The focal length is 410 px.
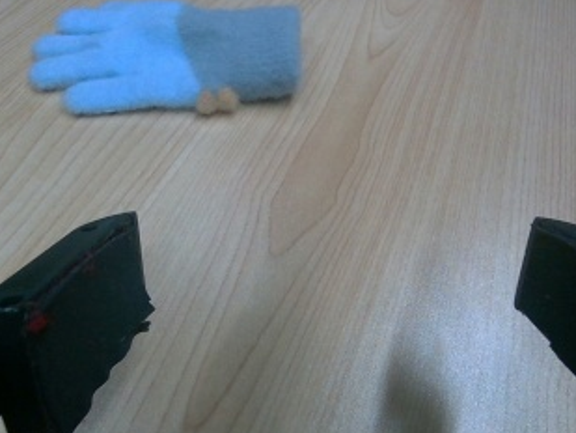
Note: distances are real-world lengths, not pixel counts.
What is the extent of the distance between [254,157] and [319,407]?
99 mm

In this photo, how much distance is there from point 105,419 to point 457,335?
10.7 cm

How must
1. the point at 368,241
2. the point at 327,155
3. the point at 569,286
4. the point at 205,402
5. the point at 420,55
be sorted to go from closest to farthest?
the point at 569,286 < the point at 205,402 < the point at 368,241 < the point at 327,155 < the point at 420,55

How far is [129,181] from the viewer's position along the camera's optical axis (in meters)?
0.162

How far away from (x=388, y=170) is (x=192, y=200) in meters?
0.080

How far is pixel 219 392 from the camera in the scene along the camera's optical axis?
0.116 m

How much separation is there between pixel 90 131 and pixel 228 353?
0.386 feet

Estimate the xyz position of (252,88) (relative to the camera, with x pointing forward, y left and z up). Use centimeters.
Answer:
(18.2, 1.6, 5.7)

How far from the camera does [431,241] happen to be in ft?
0.483

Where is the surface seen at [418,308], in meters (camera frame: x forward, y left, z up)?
(0.132, -0.043, -0.030)

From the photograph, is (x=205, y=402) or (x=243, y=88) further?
(x=243, y=88)

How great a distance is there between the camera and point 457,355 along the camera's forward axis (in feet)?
0.405

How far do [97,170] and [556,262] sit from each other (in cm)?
15.8

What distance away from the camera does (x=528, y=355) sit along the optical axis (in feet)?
0.405

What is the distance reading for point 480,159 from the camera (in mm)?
172

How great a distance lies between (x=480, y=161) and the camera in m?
0.171

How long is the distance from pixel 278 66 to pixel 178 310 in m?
0.112

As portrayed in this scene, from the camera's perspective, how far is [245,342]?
125mm

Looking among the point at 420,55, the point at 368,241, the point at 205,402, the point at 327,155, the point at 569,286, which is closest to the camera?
the point at 569,286

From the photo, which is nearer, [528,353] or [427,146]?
[528,353]

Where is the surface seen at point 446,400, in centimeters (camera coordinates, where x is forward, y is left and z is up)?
(11.6, -4.6, -5.3)

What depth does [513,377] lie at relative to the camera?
0.120 meters

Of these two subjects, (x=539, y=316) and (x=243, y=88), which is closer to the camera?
(x=539, y=316)
